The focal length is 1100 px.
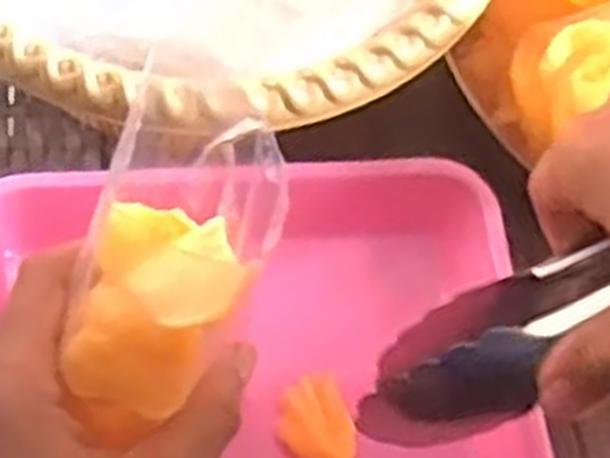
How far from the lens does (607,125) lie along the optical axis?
0.997 ft

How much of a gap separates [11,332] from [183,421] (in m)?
0.060

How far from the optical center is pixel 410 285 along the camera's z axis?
19.19 inches

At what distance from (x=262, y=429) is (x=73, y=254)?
0.495 ft

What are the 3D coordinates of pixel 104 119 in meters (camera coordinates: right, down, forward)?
(-0.075, -0.041, 0.405)

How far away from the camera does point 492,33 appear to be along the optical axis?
52.6 centimetres

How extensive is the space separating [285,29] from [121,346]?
0.222m

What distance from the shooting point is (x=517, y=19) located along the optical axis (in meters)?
0.519

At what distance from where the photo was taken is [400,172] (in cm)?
48.4

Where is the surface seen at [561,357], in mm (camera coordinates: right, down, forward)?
(75, 37, 344)

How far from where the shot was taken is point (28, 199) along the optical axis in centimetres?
43.7

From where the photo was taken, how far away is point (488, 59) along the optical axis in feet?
1.714

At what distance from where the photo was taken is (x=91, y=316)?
33.8cm

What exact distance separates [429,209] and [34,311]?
7.92 inches

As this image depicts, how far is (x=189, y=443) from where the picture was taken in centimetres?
34.8

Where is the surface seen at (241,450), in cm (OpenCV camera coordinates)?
(-2.7, 9.0, 46.3)
